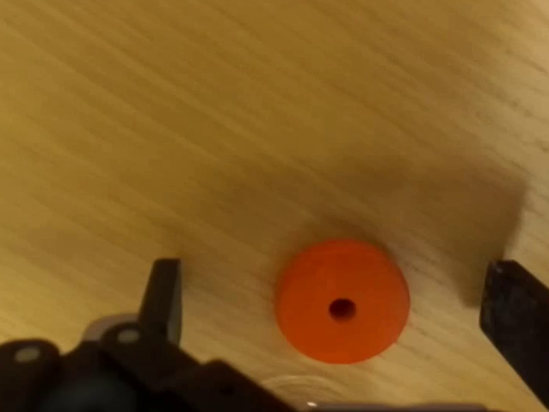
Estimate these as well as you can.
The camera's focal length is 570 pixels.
**Question:** What's the depth of the point at [389, 189] in this frame? (in inches)
**Answer:** Looks like 6.1 in.

**Question:** What depth does the camera see the point at [527, 123] at? (in inches)
**Answer:** Looks like 5.9 in.

**Question:** Checking: how far is the point at [36, 331] from the point at [236, 217]? (in inches)
**Answer:** They're about 2.8 in apart.

**Question:** Checking: how far is the point at [236, 217] from my camera right now? (in inches)
**Answer:** I'd estimate 6.1 in.

**Question:** Let me know the depth of the point at [36, 331]. (in inches)
**Answer:** Approximately 6.5 in.

**Question:** Roughly how far is the point at [527, 123] from the point at [389, 189] in the actual scene? (in inches)
**Answer:** That's roughly 1.5 in.

